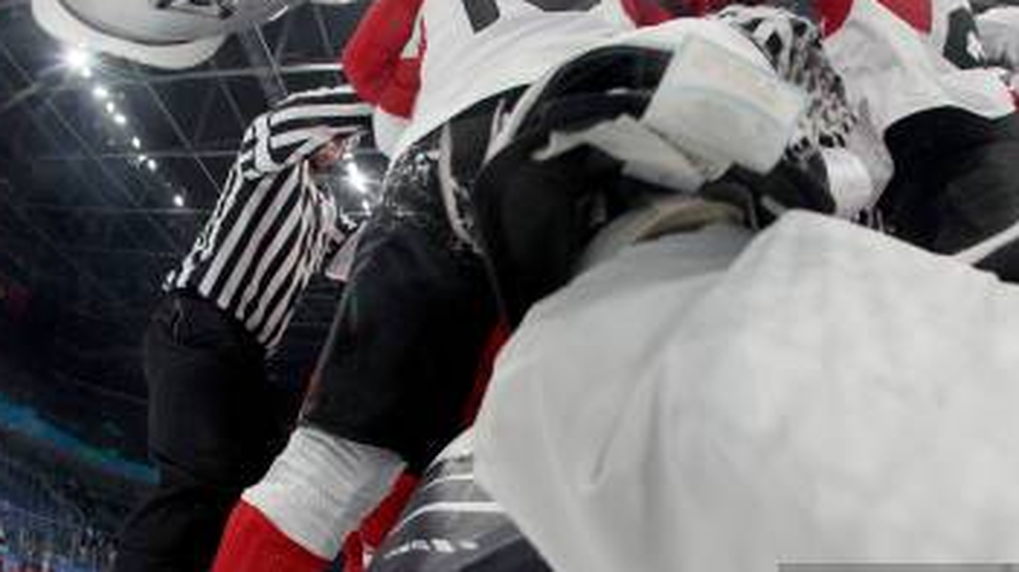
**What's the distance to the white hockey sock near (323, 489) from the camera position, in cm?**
143.0

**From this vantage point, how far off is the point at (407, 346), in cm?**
135.1

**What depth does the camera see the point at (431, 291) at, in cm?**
131.7

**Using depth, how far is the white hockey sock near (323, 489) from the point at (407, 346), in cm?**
19.3

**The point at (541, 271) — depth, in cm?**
81.8

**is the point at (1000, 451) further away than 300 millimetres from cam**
Yep

